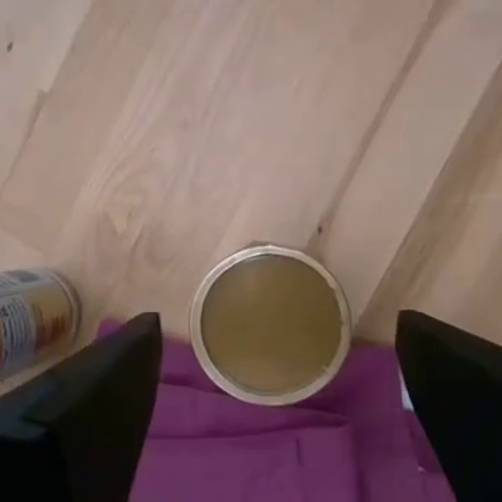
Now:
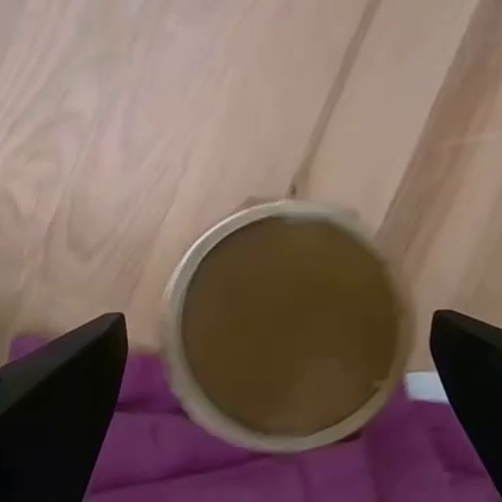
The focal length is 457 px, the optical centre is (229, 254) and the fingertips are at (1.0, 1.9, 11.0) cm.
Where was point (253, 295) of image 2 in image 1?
[248, 304]
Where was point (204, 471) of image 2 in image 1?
[225, 436]
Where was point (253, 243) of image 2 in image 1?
[250, 272]
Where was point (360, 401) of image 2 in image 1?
[313, 378]
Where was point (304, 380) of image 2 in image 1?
[277, 360]
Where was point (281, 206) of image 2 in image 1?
[271, 248]
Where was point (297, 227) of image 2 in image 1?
[279, 262]
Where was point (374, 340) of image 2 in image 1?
[324, 340]
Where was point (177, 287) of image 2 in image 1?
[199, 298]
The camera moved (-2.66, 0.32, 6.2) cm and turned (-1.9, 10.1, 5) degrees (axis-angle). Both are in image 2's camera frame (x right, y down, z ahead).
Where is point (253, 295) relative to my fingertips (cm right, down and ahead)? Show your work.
Same point in image 1: (248, 304)
Lens distortion: small
Without the rotation = (248, 304) rotated by (1.9, -10.1, -5) degrees = (171, 291)
Shift in x = 171 - 253 = -82 px
Pixels from centre = 171 - 229 = -58 px
Depth = (focal length × move right - pixels from centre × move ahead) / shift = (457 × (-2.66) - (-58) × 6.2) / (-82) = (-1215.62 - (-359.6)) / (-82) = -856.02 / (-82) = 10.4 cm
Right of the camera = (x - centre x) × depth / focal length = (253 - 229) × 10.4 / 457 = 0.5 cm
Down from the camera = (y - centre y) × depth / focal length = (295 - 254) × 10.4 / 457 = 0.9 cm
From the fingertips = (right, down, depth) - fingertips = (0.5, 0.9, 10.4) - (1.0, 1.9, 11.0) = (-0.5, -1.0, -0.6) cm
Would the fingertips close on that exact spot? maybe
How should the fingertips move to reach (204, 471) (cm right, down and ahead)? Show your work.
Same point in image 1: (225, 436)
Lens distortion: small
Without the rotation = (225, 436) rotated by (1.9, -10.1, -5) degrees = (160, 424)
Shift in y = 424 - 471 = -47 px
Pixels from centre = 424 - 254 = 170 px
Depth = (focal length × move down - pixels from centre × move ahead) / shift = (457 × 0.32 - 170 × 6.2) / (-47) = (146.24 - 1054) / (-47) = -907.76 / (-47) = 19.3 cm
Right of the camera = (x - centre x) × depth / focal length = (204 - 229) × 19.3 / 457 = -1.1 cm
Down from the camera = (y - centre y) × depth / focal length = (471 - 254) × 19.3 / 457 = 9.2 cm
From the fingertips = (right, down, depth) - fingertips = (-1.1, 9.2, 19.3) - (1.0, 1.9, 11.0) = (-2.1, 7.3, 8.3) cm
Would the fingertips close on that exact spot? no
